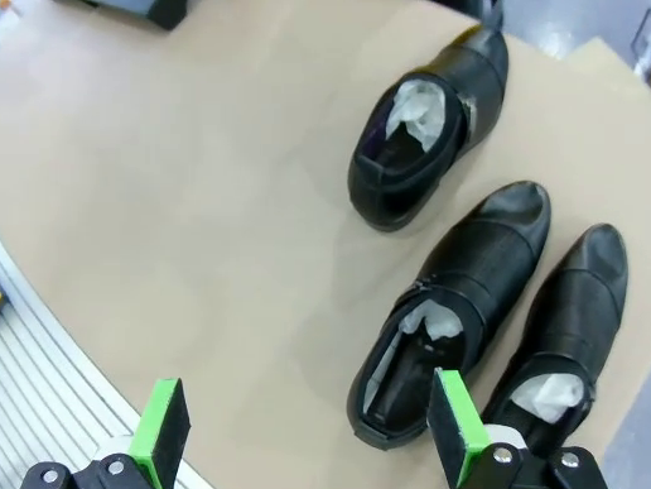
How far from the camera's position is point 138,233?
0.503m

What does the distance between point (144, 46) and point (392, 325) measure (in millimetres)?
545

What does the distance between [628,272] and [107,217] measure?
0.582 metres

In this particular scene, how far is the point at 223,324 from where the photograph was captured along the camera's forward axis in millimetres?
449

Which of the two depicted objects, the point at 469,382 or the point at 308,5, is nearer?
the point at 469,382

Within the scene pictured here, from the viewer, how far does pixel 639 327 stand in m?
0.364

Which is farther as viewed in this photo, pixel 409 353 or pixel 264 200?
pixel 264 200

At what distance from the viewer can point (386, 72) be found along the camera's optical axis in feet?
1.646

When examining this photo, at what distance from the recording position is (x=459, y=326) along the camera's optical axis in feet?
1.063

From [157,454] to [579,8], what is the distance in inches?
78.73

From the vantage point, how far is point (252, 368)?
1.408 feet

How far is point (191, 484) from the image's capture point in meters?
0.530

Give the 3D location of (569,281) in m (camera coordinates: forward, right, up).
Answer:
(0.355, 0.208, -0.030)

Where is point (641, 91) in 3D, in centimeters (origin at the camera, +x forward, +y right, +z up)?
(118.5, 103.0, 49.6)

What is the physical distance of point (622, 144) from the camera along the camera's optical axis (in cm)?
42.0

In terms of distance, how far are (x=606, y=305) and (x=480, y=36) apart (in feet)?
0.999

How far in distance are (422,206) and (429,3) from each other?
29.2cm

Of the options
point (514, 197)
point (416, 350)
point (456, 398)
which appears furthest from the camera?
point (514, 197)

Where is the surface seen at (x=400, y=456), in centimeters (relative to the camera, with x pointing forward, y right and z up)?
(37.8, 6.9, -18.8)

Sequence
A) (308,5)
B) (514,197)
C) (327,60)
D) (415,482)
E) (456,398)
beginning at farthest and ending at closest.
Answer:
(308,5) → (327,60) → (514,197) → (415,482) → (456,398)

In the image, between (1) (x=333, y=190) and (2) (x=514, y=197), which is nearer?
(2) (x=514, y=197)

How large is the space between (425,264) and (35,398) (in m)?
0.647

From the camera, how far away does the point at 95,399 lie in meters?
0.599
